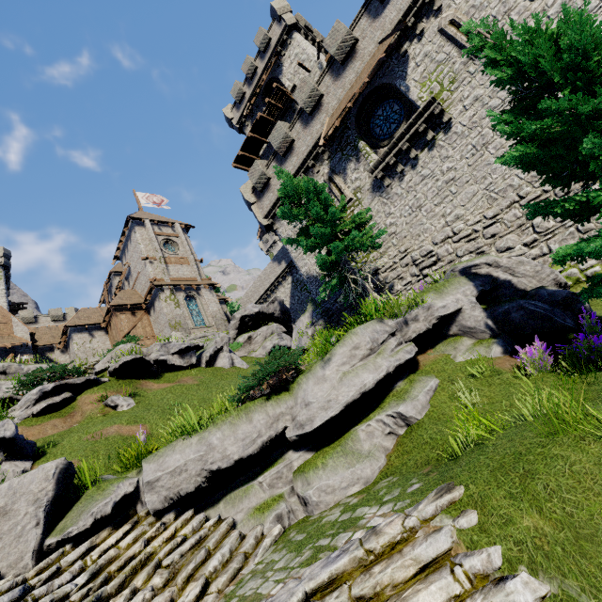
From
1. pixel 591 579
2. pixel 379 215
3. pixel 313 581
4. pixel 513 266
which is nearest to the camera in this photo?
pixel 591 579

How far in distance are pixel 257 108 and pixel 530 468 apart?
35352 millimetres

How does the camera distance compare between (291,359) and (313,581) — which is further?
(291,359)

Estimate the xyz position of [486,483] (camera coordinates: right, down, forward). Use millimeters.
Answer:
(2083, 2051, 3375)

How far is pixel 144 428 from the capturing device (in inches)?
429

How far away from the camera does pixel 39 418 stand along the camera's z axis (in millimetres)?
11594

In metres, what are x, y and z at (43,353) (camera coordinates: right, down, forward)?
(-24.01, 4.87, 28.09)

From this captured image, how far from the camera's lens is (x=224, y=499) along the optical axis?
265 inches

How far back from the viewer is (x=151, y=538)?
5.87 meters

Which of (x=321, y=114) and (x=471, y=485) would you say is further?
(x=321, y=114)

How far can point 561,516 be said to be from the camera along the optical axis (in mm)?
2740

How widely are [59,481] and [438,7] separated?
21.8 metres

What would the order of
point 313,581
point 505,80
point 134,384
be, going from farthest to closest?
point 134,384
point 505,80
point 313,581

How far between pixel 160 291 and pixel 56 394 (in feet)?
57.2

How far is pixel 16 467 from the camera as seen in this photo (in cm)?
835

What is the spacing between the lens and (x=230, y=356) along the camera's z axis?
1911 centimetres

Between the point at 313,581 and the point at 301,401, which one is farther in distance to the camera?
the point at 301,401

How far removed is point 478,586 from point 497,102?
52.2ft

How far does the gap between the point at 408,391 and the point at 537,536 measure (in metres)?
4.04

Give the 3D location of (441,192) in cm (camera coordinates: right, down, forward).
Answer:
(659, -509, 1410)

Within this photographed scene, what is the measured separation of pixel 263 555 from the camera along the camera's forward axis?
513cm

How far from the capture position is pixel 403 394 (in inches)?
267

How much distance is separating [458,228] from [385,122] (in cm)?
776
